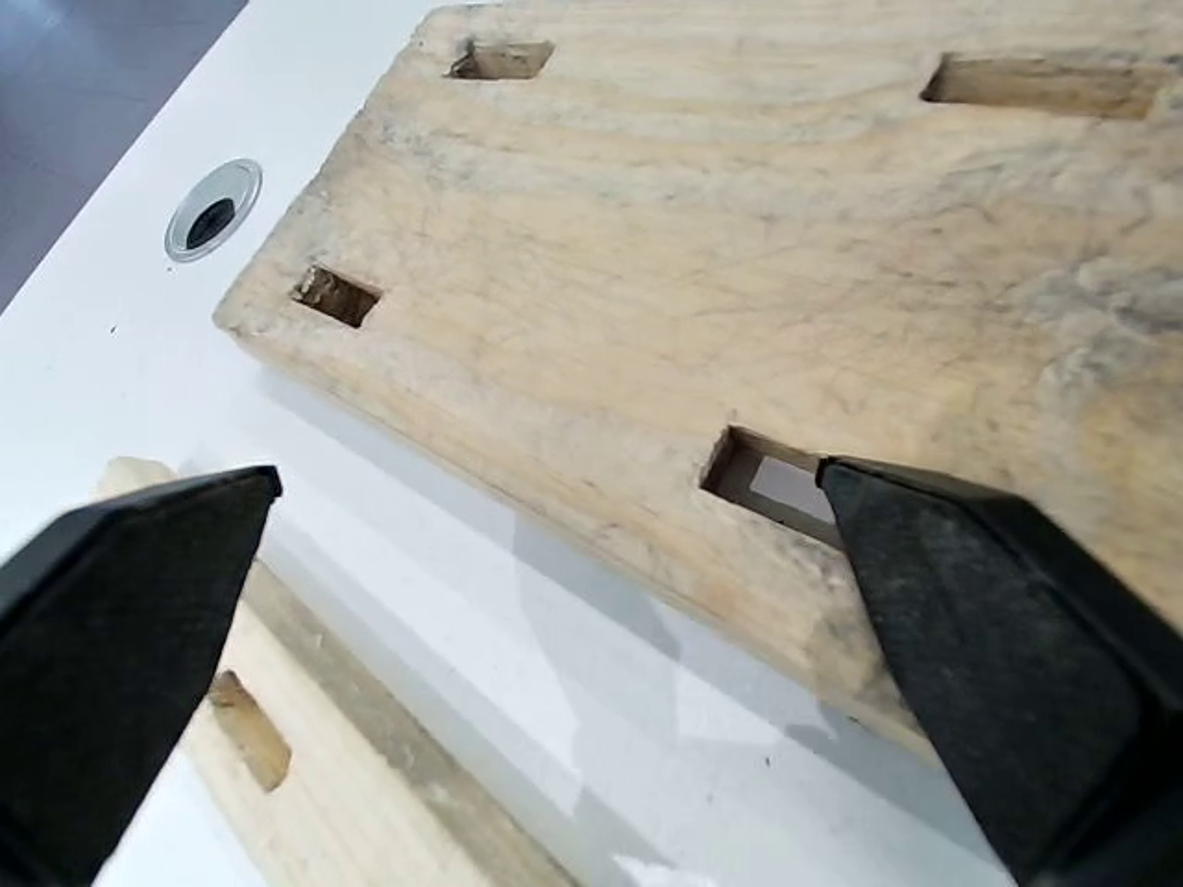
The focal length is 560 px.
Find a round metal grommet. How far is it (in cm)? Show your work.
Pixel: (219, 202)
Edge pixels: (168, 255), (257, 166)
Span in the image = sqrt((257 - 168)^2 + (255 - 166)^2) = 126 px
True span: about 6.1 cm
Depth = focal length * true span / span in the image = 560 * 6.1 / 126 = 27.1 cm
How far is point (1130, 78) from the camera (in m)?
0.103
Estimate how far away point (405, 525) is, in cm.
15.7
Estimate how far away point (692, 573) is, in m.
0.095
